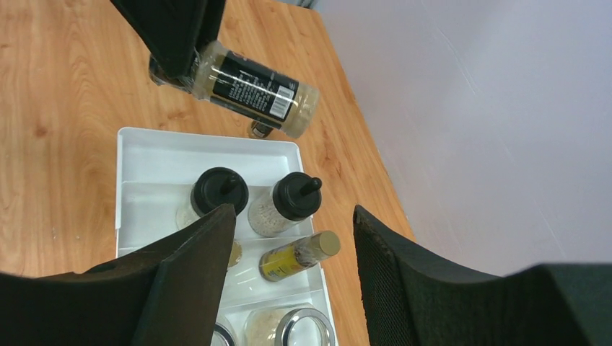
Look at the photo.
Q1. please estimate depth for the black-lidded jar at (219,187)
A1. 35.0 cm

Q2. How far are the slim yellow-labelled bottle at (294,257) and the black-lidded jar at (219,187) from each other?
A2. 12.2 cm

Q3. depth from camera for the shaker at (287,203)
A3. 39.2 cm

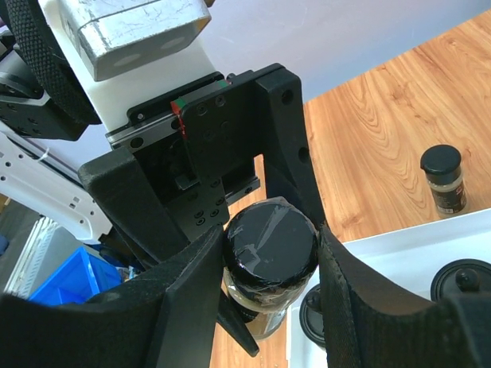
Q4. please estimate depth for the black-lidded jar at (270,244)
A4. 14.0 cm

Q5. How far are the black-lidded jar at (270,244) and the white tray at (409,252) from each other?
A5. 34.2 cm

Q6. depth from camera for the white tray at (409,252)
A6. 43.4 cm

